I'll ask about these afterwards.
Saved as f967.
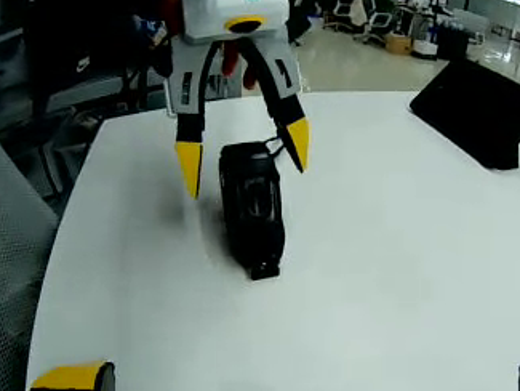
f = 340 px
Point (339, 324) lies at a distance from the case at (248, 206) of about 113 mm.
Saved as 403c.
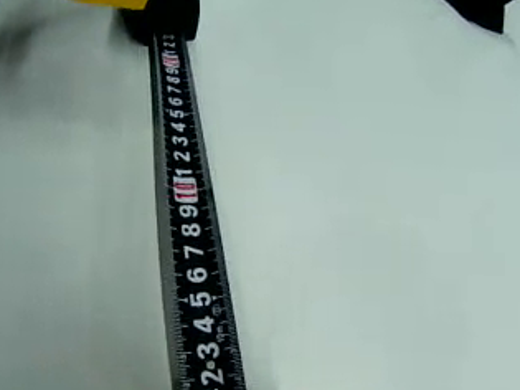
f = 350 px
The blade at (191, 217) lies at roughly 144 mm from the camera.
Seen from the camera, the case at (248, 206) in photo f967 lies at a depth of 260 mm.
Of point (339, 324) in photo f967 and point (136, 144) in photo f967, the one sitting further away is point (136, 144) in photo f967.
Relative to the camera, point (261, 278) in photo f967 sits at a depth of 275 mm.
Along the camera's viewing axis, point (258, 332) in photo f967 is 234 mm out.
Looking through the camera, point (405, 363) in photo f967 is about 204 mm away.
